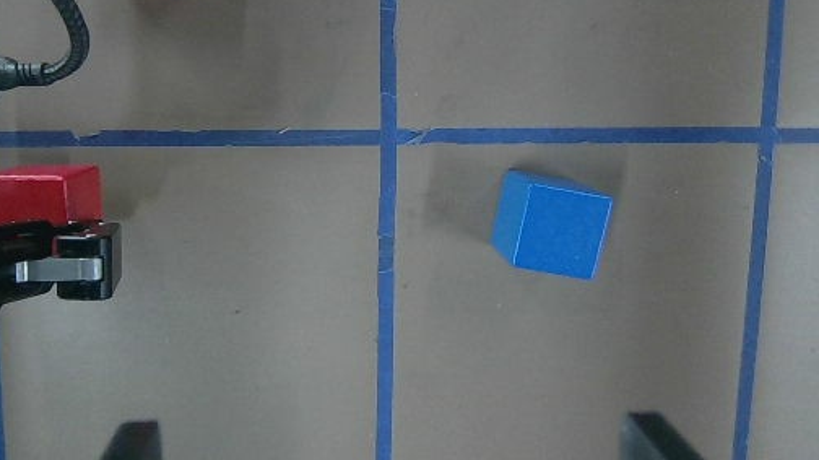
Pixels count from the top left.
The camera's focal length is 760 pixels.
Operator: The blue block at 551,221 — how wide is it in reality?
(A) 105 mm (B) 36 mm (C) 62 mm (D) 178 mm
Robot: C
